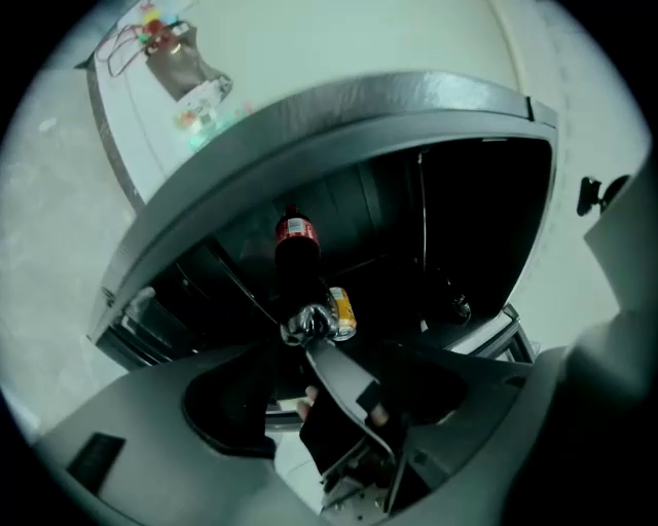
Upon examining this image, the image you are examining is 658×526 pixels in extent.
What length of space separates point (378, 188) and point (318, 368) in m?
0.354

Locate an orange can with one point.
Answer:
(341,313)

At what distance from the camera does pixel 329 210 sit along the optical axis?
0.329 metres

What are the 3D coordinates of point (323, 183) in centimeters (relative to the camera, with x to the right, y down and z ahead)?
(-1.3, -16.5, 30.3)

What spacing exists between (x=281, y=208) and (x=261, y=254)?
0.116 m

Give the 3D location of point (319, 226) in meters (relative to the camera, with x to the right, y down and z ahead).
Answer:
(-0.024, -0.081, 0.343)

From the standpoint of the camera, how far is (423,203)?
0.170 meters

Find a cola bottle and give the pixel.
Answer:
(296, 241)

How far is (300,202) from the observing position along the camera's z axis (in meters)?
0.311

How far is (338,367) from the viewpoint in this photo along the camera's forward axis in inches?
3.80

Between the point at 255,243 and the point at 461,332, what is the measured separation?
46.6 centimetres

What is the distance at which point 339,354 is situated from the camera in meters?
0.104

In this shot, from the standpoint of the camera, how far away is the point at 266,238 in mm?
327

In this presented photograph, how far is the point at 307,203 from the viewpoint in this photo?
12.38 inches

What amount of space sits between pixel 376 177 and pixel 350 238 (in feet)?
0.511

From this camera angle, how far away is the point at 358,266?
411 mm
